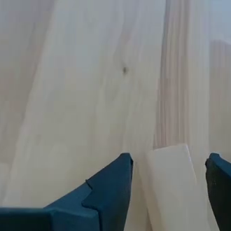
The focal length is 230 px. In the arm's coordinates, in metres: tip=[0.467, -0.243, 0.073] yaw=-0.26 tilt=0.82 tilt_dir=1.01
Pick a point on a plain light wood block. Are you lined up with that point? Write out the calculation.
Plain light wood block: pixel (171, 199)
Spot straight below the gripper: (133, 188)
Offset right in the image: about 0.017 m
Offset up in the image: about -0.011 m
Image right, in the arm's axes = (cos(yaw), sin(yaw)) = (cos(-0.26), sin(-0.26)) = (0.966, -0.257)
Image up, in the arm's axes = (-sin(yaw), cos(yaw)) = (0.257, 0.966)
Move = offset right * image right + offset up * image up = 0.017 * (0.966, -0.257) + (-0.011) * (0.257, 0.966) = (0.014, -0.015) m
Target = tip + move = (0.467, -0.243) + (0.014, -0.015) = (0.481, -0.258) m
Length of the move = sqrt(0.014^2 + (-0.015)^2) = 0.021 m
Lined up (within 0.02 m)? 0.021 >= 0.02, so no
